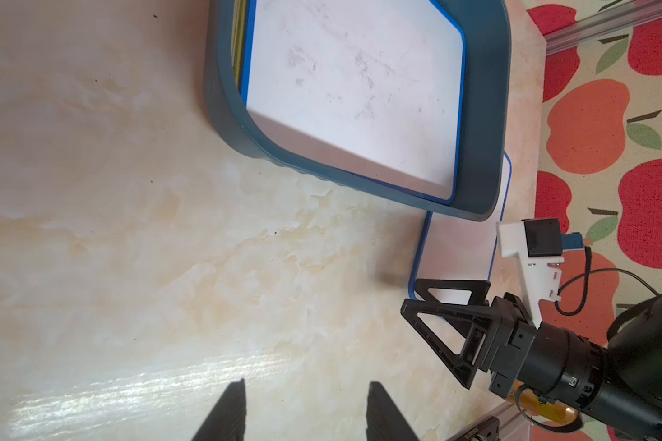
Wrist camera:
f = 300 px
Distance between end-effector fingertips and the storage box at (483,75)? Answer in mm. 424 millimetres from the fingertips.
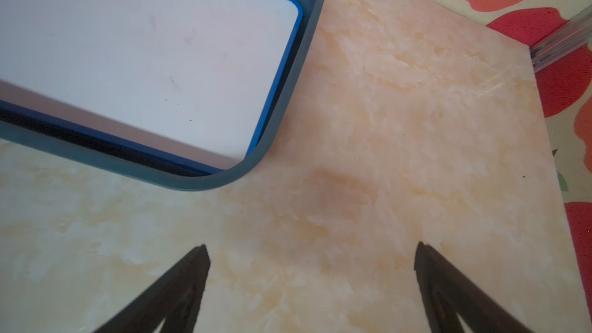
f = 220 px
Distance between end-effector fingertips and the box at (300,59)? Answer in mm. 145 millimetres from the fingertips.
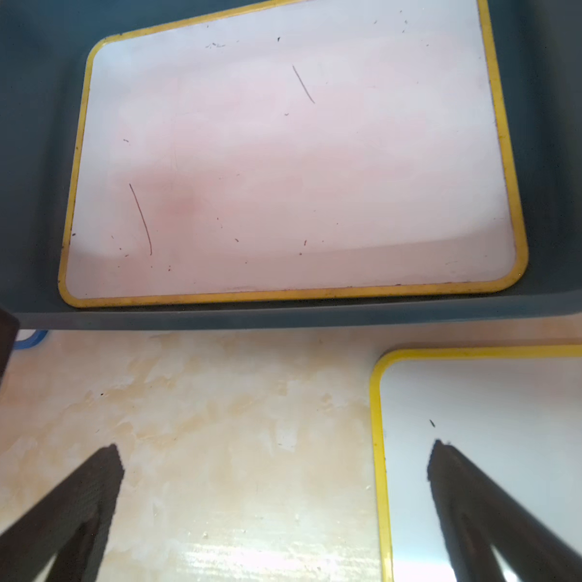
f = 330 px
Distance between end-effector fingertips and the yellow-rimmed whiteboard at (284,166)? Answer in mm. 184 millimetres from the fingertips.
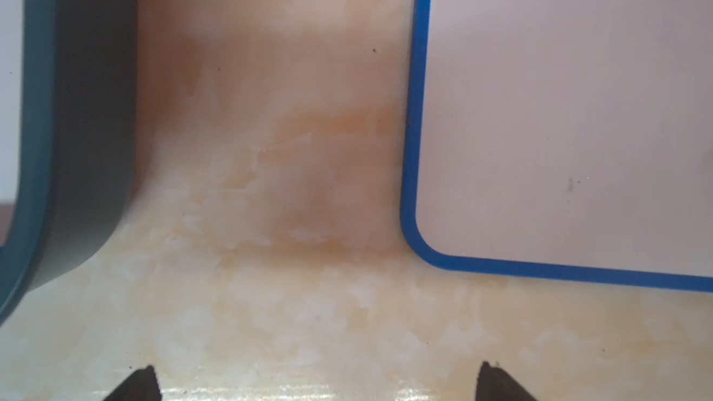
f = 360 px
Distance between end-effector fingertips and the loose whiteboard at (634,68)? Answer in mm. 174 millimetres from the fingertips.
